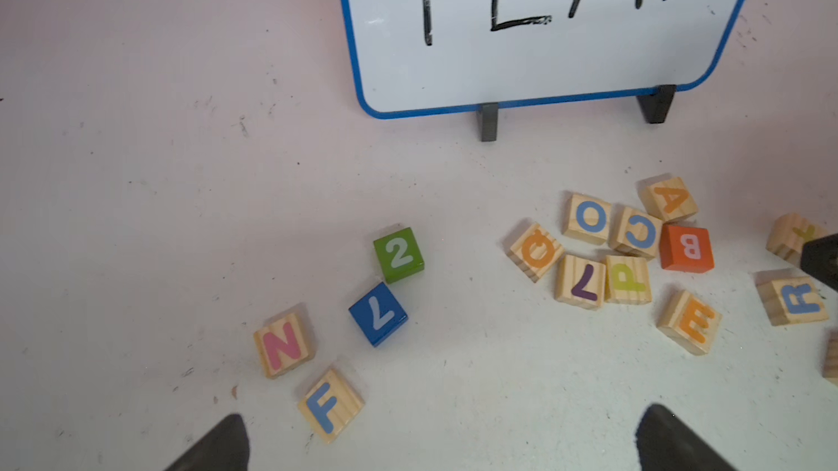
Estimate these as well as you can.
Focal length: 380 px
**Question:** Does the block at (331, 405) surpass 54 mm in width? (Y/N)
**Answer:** N

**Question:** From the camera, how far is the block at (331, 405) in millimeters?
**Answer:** 230 mm

